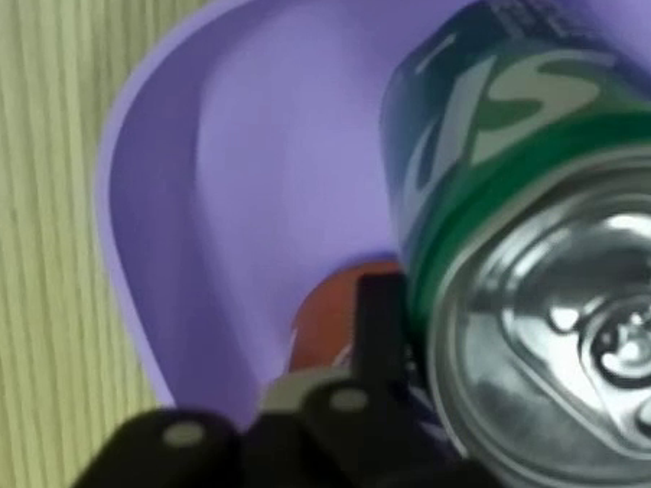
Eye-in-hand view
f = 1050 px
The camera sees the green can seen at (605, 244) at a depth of 5.4 inches.
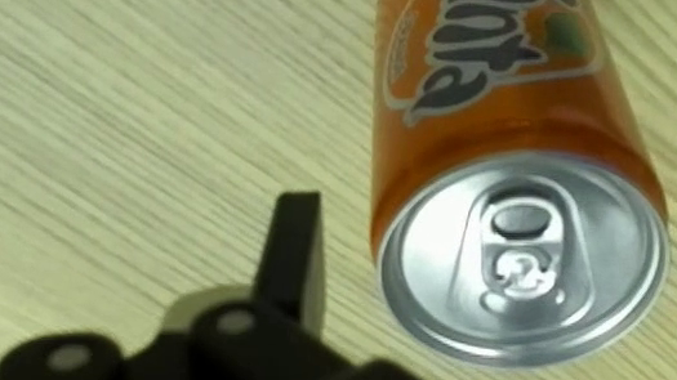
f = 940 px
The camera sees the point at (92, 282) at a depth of 12.8 inches.
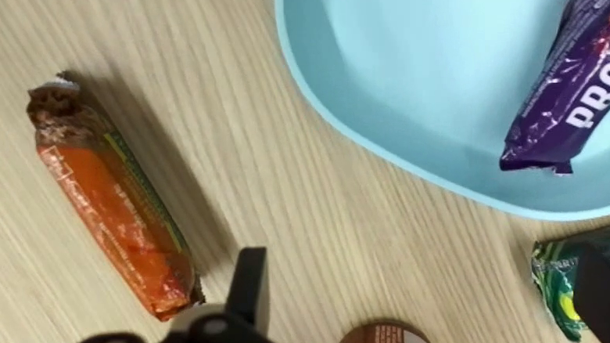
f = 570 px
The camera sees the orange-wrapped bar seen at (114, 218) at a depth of 10.1 inches.
